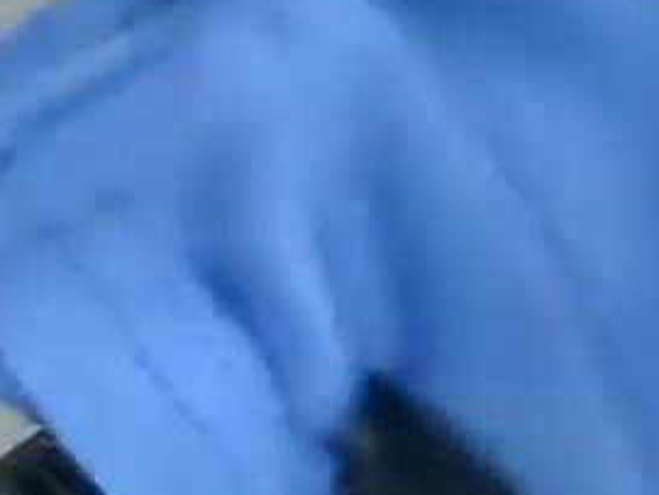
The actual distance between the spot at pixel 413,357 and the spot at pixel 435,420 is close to 7 mm.
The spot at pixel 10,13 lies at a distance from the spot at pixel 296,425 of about 48 mm.
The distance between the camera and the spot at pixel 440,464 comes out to 110 mm.
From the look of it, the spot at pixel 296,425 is 111 mm from the camera.
